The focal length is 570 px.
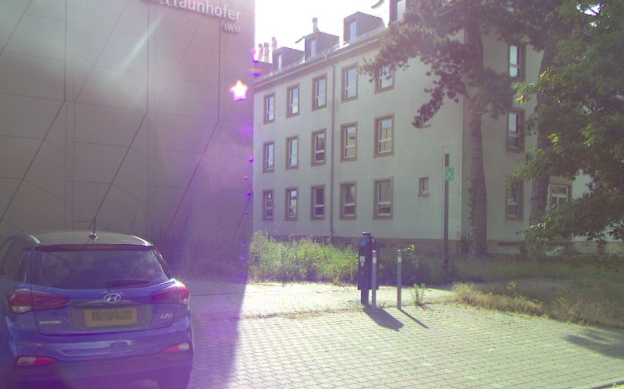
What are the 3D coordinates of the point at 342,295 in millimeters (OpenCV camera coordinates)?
(620, 2045, 11950)

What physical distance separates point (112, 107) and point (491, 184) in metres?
19.8

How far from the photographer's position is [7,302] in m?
4.15

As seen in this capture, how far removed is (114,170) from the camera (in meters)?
18.0

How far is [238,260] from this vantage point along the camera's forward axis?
1602 cm

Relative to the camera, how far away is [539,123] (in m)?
14.3

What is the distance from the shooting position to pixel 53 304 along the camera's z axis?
4228 millimetres

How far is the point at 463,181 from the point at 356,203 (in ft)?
23.8

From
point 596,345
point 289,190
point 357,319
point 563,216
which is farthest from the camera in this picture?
point 289,190

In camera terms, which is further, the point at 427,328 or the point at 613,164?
the point at 613,164

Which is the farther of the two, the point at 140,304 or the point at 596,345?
the point at 596,345

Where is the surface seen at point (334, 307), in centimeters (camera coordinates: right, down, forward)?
(38, 200, 1042)

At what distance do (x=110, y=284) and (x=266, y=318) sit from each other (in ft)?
15.3

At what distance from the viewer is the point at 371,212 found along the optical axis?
33.2 meters

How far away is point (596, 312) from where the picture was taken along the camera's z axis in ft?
35.1

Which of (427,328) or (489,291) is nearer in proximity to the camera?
(427,328)

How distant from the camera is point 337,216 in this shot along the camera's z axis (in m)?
35.5

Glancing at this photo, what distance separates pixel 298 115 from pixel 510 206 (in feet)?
48.7

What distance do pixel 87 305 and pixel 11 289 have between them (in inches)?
23.9

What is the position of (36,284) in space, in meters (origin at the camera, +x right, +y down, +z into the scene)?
(-2.17, 0.68, 4.23)

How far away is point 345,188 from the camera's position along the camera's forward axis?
36628 mm

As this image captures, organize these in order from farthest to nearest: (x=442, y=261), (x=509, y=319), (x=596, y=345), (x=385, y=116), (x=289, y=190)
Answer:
(x=289, y=190) → (x=385, y=116) → (x=442, y=261) → (x=509, y=319) → (x=596, y=345)

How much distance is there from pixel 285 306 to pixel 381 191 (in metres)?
29.1
